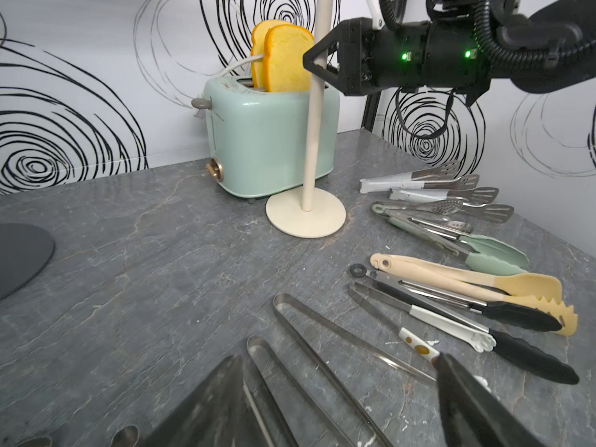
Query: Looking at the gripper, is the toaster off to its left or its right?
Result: Left
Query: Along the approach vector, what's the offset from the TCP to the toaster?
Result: 332 mm
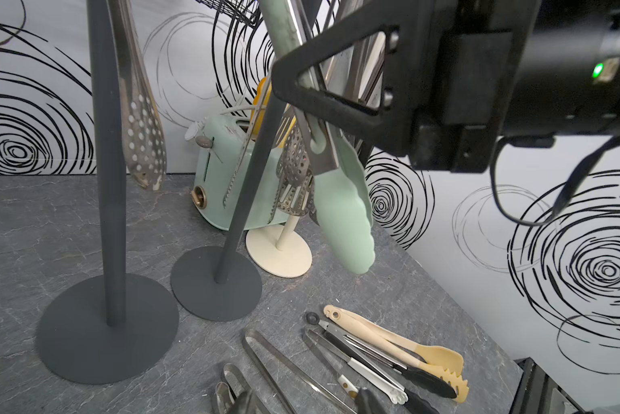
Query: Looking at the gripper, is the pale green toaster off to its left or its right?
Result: Left
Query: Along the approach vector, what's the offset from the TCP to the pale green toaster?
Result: 379 mm
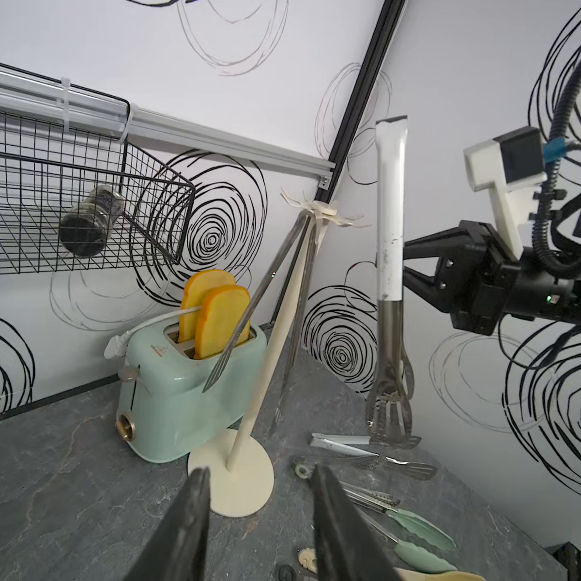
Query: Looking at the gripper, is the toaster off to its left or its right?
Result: Left
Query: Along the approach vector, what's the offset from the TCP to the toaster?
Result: 257 mm
